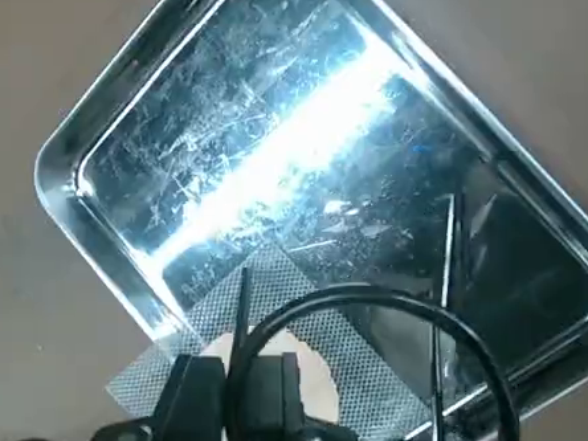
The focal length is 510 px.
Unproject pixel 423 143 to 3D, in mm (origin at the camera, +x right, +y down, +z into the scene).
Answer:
(62, -37, 248)

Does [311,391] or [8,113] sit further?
[8,113]

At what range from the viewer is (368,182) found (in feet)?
0.847

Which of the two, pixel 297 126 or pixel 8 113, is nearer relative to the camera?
pixel 297 126

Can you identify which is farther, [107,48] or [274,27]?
[107,48]

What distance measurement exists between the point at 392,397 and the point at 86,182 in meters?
0.211

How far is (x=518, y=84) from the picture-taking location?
235 mm

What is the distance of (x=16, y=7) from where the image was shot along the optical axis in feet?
0.963

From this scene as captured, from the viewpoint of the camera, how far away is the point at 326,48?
252 mm

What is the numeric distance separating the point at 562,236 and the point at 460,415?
0.332 feet

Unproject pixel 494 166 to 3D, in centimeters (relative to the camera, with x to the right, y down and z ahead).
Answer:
(9.3, -2.5, 24.1)

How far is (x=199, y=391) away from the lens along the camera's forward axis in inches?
4.68

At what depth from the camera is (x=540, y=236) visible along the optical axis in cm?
24.2

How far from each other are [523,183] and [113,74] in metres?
0.210

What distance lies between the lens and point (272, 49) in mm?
259

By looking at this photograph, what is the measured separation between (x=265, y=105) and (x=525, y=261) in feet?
0.485

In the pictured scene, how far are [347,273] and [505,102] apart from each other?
0.111m

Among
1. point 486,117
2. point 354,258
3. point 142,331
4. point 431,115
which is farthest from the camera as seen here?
point 142,331

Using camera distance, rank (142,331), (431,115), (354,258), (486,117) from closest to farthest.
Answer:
(486,117) → (431,115) → (354,258) → (142,331)

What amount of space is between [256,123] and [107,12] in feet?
0.352

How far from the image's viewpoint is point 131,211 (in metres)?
0.294

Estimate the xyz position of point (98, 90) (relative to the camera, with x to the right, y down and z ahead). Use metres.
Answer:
(-0.104, -0.069, 0.267)

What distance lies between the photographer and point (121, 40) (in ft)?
0.919
